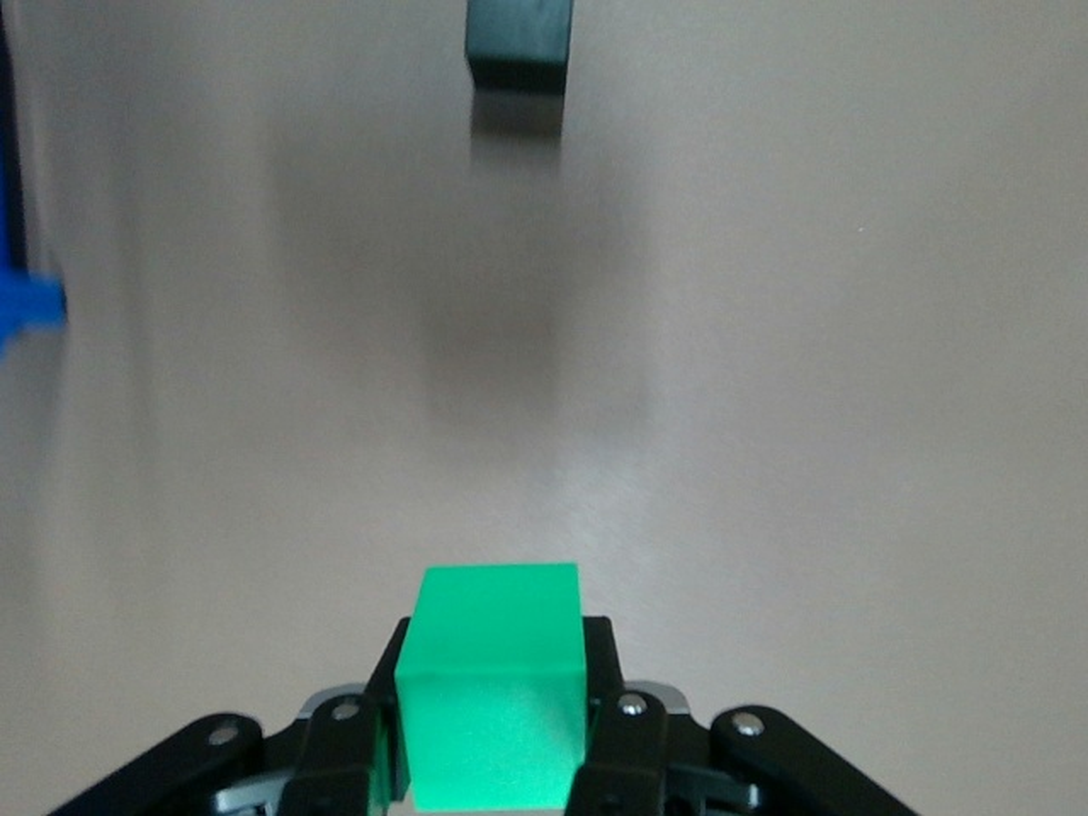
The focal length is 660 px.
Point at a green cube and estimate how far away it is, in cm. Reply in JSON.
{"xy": [492, 691], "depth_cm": 11.9}
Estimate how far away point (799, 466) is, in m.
0.266
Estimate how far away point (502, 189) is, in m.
0.252
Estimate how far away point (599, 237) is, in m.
0.254
